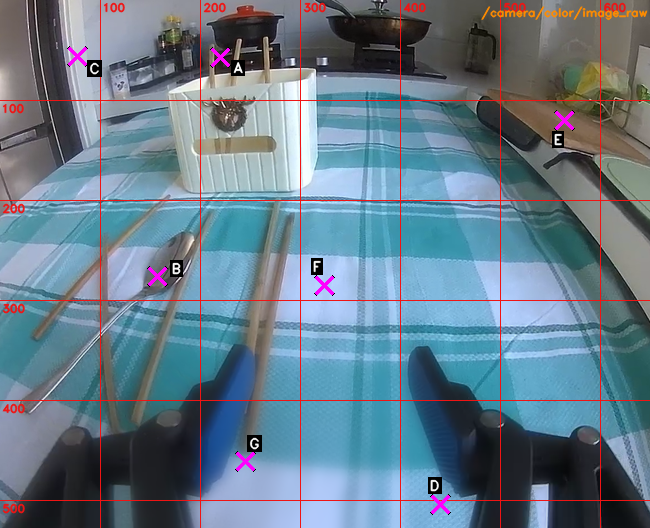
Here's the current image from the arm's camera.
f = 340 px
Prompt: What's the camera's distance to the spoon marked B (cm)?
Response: 25.2 centimeters.

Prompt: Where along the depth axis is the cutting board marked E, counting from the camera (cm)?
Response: Somewhere near 43.3 centimeters.

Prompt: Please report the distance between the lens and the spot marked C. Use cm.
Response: 62.9 centimeters or so.

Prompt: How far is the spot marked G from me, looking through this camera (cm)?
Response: It's roughly 15.2 centimeters from the lens.

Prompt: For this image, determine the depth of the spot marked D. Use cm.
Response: Roughly 13.0 centimeters from the viewpoint.

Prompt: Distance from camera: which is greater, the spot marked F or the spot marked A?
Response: The spot marked A, by depth.

